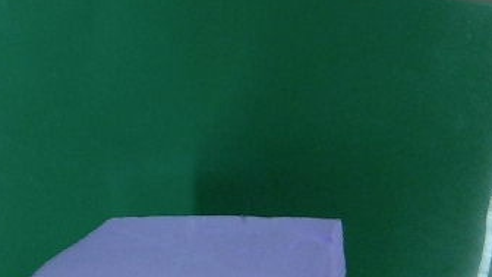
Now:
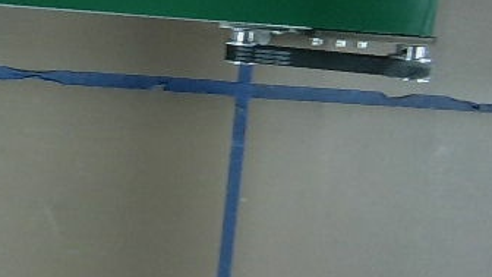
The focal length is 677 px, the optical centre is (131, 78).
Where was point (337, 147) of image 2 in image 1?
out of view
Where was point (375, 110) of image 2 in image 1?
out of view
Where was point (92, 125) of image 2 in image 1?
out of view
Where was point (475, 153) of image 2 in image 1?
out of view
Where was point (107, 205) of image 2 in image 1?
out of view
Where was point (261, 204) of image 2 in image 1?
out of view
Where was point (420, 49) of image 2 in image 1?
out of view
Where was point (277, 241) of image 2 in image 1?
out of view
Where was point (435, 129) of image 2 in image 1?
out of view
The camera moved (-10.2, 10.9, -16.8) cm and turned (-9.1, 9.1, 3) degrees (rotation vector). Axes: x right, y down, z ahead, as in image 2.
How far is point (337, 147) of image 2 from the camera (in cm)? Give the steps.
In image 1: out of view, so can't triangulate
Depth ≈ 50.1 cm
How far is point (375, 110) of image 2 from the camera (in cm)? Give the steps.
In image 1: out of view, so can't triangulate
Depth ≈ 50.0 cm
